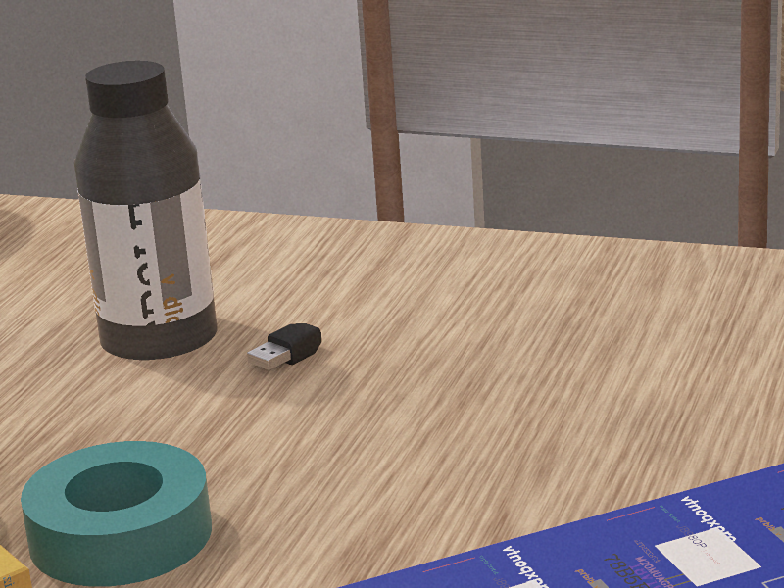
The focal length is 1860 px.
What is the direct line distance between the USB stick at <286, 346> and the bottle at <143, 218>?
74 mm

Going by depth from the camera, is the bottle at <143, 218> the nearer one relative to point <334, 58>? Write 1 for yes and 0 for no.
1

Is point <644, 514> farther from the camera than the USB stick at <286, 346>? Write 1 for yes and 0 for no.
0

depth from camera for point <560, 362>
709 mm

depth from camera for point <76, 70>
4181 mm

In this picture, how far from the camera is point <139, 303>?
723 mm

